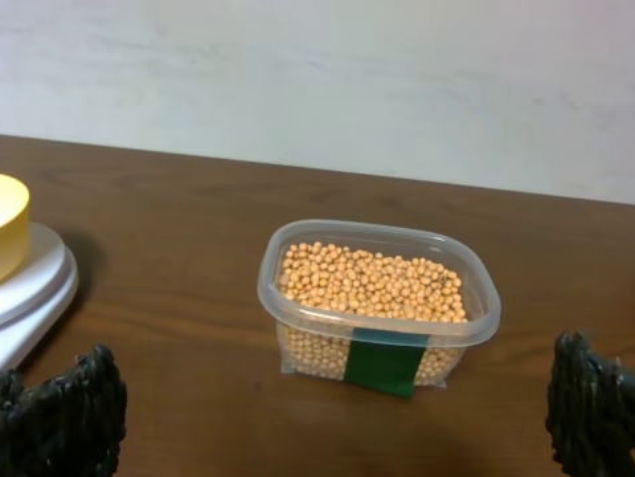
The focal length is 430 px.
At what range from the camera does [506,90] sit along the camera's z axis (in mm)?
556

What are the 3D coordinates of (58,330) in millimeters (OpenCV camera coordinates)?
(-190, 68, 317)

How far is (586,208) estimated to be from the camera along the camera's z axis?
0.601 metres

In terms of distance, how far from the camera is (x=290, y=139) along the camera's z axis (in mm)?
599

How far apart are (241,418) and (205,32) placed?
458 mm

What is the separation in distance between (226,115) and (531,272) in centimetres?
42.4

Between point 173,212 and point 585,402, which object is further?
point 173,212

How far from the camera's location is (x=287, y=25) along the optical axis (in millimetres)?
524

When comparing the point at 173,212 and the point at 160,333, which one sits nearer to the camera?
the point at 160,333

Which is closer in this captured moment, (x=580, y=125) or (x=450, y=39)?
(x=450, y=39)

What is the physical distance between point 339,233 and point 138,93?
0.391m

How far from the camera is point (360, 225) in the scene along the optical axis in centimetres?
34.3

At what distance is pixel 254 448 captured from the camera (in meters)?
0.254

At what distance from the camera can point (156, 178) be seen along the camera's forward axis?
0.545 metres

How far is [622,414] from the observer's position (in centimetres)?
6.8

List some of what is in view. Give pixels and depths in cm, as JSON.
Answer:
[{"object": "beans", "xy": [371, 282], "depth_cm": 30.8}]

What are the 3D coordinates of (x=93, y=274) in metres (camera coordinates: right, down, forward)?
(-0.194, 0.032, 0.375)

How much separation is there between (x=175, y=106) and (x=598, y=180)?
2.009 ft
